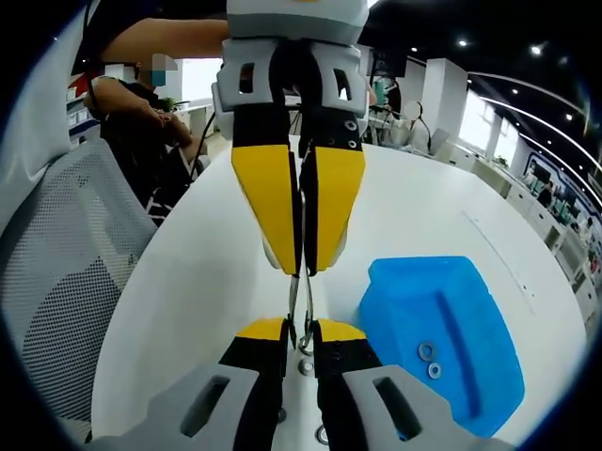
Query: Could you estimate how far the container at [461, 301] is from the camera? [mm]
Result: The depth is 143 millimetres.
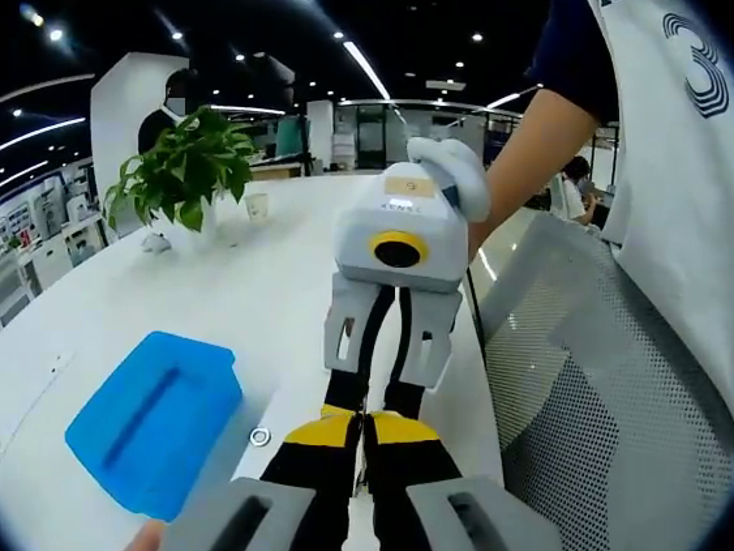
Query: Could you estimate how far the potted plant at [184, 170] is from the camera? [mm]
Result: The depth is 406 millimetres.
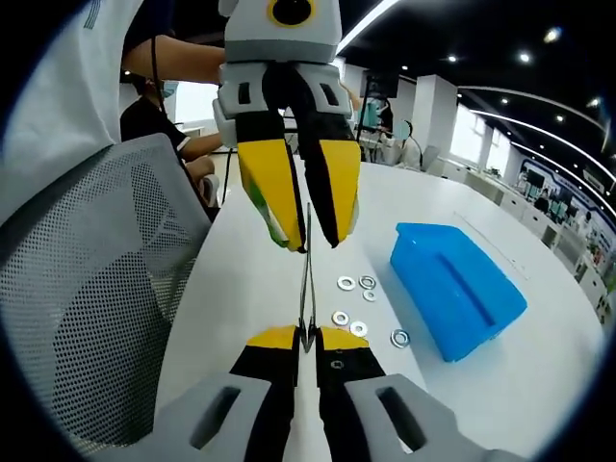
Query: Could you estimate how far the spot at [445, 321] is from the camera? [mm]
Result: The depth is 140 millimetres.
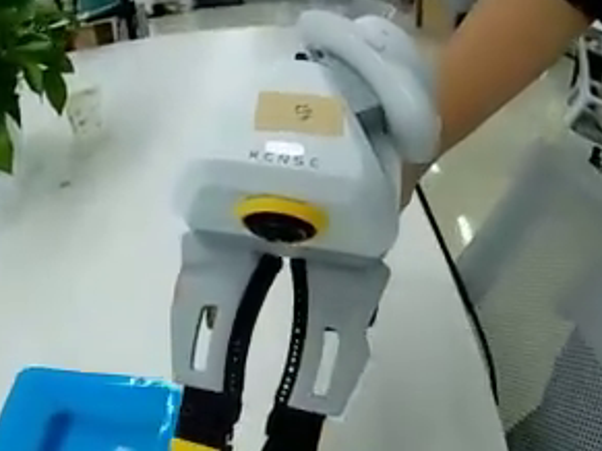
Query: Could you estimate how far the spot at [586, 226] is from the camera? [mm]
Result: The depth is 310 millimetres.
